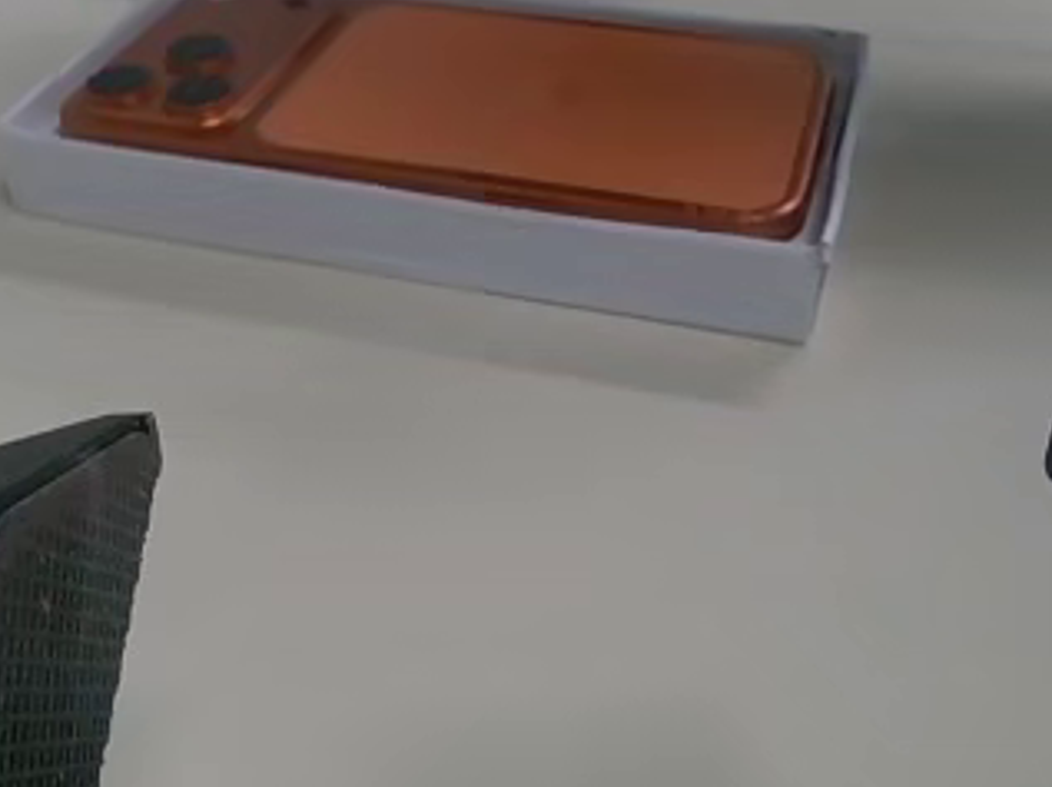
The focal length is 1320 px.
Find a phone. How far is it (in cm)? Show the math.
Location: (605, 121)
Endpoints: (111, 58), (826, 140)
Size in pixels = √((826 − 111)² + (140 − 58)²) = 720 px
Actual size ≈ 15.5 cm
Depth = focal length × actual size / size in pixels = 1320 × 15.5 / 720 = 28.4 cm
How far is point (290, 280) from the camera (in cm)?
26.0
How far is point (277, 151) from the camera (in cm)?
26.2
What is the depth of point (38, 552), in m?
0.079
